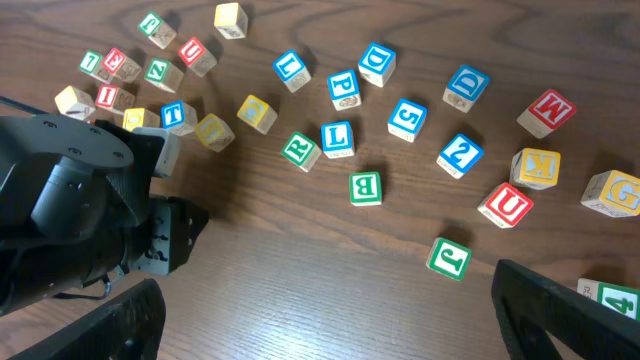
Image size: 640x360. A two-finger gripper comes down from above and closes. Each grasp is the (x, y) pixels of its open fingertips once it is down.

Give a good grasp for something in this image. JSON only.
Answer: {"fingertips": [[418, 246], [473, 268]]}

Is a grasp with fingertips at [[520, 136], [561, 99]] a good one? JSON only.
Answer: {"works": true}

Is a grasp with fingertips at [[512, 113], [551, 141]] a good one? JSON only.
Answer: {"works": true}

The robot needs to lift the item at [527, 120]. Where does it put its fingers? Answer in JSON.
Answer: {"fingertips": [[508, 99], [571, 142]]}

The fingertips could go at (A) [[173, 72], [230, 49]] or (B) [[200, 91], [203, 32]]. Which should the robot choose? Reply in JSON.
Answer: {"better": "B", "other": "blocked"}

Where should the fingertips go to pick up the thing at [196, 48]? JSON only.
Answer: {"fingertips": [[188, 75], [215, 46]]}

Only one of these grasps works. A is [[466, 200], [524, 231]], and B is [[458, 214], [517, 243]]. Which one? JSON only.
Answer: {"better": "A", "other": "slips"}

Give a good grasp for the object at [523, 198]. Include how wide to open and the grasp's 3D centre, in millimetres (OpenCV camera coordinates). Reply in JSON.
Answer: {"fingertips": [[476, 188], [523, 226]], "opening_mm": 54, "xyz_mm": [177, 28, 312]}

